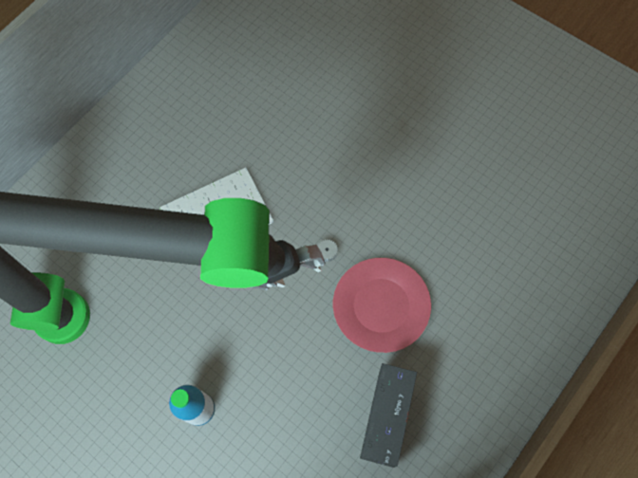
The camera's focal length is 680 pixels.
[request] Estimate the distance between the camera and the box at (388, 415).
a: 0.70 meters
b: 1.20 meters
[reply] b
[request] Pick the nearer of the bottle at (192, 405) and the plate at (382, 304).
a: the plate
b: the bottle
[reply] b
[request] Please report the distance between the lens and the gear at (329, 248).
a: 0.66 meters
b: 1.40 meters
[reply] b
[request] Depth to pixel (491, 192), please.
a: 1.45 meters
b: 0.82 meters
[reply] a
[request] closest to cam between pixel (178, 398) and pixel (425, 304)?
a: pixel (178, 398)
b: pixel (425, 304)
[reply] a
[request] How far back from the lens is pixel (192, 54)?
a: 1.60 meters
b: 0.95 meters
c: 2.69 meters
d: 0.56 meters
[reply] a
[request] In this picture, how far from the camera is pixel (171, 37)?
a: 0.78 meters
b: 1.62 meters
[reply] b
